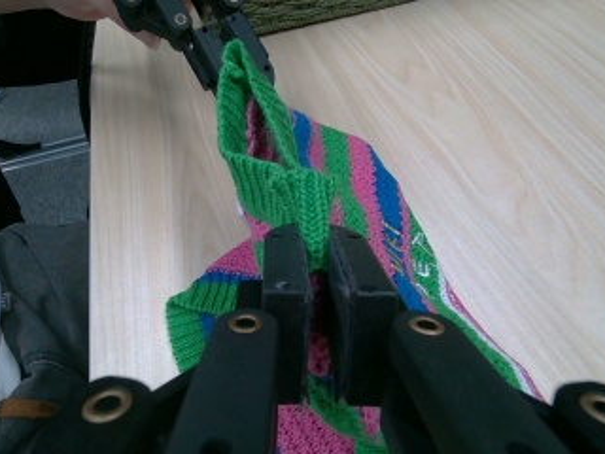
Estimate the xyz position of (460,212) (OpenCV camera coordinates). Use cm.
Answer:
(8.8, -0.8, 23.9)

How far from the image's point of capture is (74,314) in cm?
31.6

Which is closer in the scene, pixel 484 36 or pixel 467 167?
pixel 467 167

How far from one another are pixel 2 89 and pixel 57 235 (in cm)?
145.5

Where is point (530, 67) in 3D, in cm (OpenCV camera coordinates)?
(16.5, -11.7, 31.2)

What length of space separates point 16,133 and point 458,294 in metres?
1.51

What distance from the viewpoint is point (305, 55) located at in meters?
0.34

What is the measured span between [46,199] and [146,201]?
1.05 meters

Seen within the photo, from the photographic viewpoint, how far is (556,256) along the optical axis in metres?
0.22

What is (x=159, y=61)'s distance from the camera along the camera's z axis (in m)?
0.35

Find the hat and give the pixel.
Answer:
[343,190]

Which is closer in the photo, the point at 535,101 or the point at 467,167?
the point at 467,167

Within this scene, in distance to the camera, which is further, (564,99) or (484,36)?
(484,36)

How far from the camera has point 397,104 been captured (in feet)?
0.97

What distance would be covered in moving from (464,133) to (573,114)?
2.85 inches

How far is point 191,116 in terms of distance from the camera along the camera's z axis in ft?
0.99

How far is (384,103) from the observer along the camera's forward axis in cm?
29.8

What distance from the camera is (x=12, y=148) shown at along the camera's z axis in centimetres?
115.8
